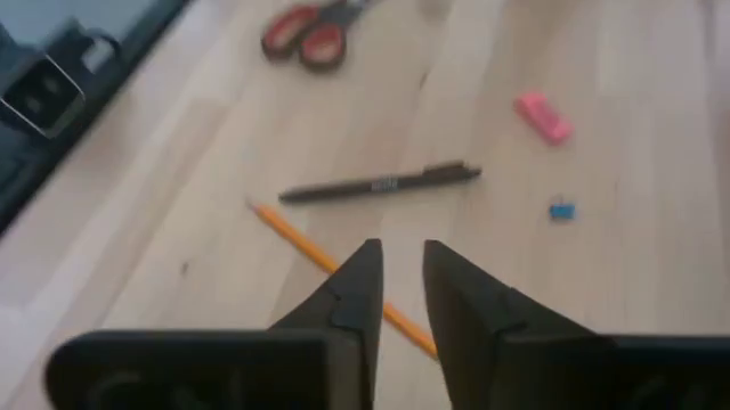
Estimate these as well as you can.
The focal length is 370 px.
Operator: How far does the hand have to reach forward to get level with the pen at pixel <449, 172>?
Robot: 16.0 centimeters.
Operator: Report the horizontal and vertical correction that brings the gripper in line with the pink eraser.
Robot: Right by 12.6 centimeters and up by 2.3 centimeters.
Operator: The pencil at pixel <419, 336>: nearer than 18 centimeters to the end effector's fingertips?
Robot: Yes.
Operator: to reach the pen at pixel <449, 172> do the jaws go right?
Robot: Yes.
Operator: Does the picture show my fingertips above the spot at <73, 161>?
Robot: No.
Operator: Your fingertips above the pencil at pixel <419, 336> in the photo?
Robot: Yes.
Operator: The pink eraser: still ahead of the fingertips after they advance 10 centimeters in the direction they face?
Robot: Yes.
